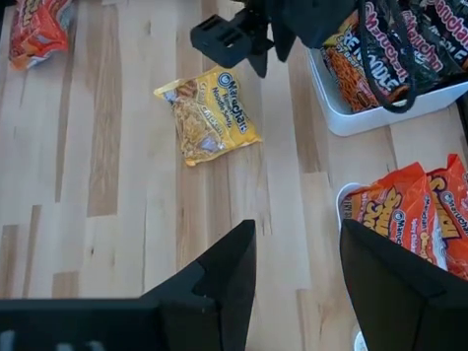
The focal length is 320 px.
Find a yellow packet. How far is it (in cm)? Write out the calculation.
Location: (213, 123)
Edge pixels: (177, 127), (239, 102)
Apparent size = √((239 - 177)² + (127 - 102)²) = 67 px
Actual size ≈ 9.4 cm
Depth = focal length × actual size / apparent size = 320 × 9.4 / 67 = 44.9 cm
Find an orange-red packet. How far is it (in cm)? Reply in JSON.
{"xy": [42, 15], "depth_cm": 47.7}
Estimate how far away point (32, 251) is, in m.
0.453
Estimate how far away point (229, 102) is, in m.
0.443
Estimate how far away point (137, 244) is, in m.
0.440
